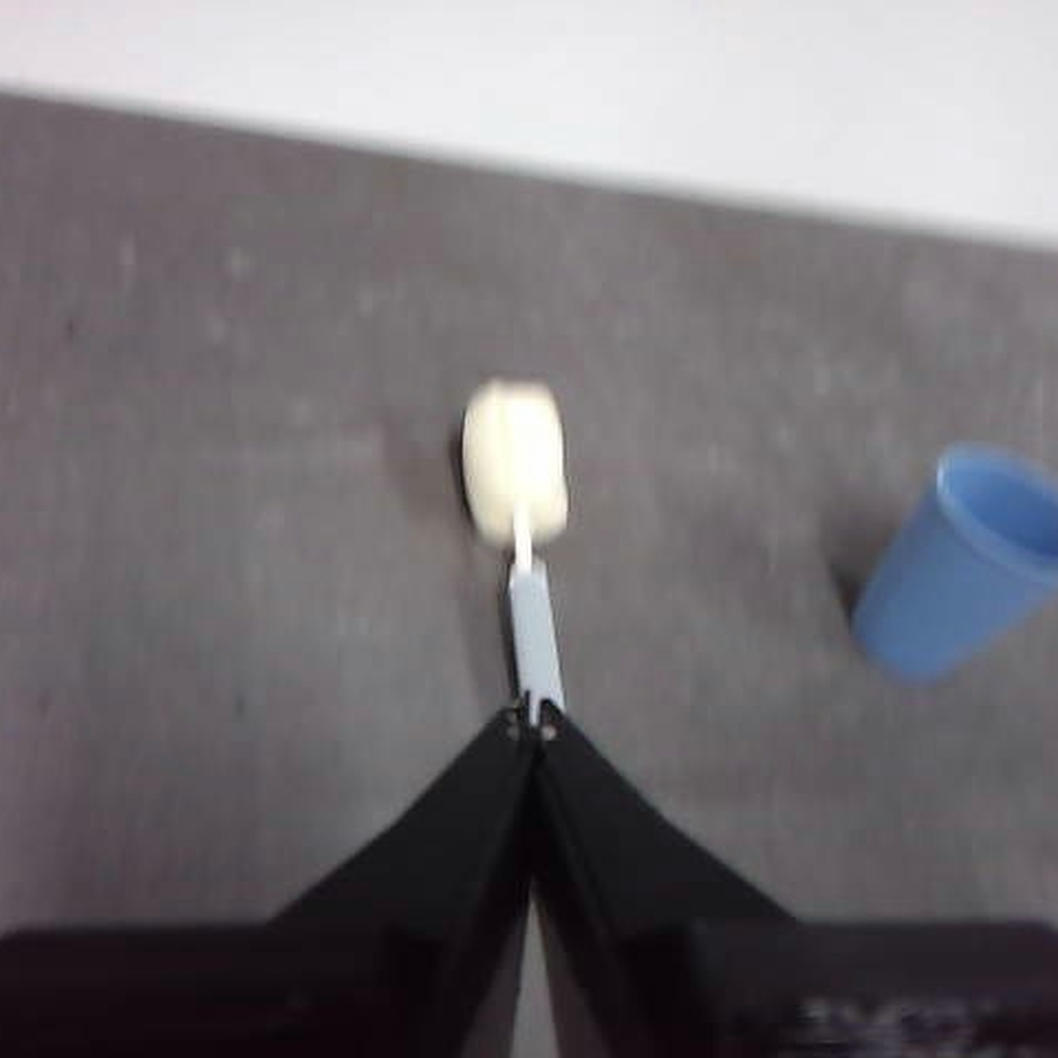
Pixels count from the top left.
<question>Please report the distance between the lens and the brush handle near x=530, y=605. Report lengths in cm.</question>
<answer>46.6 cm.</answer>
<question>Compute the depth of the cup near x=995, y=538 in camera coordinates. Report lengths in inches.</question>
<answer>19.2 in.</answer>
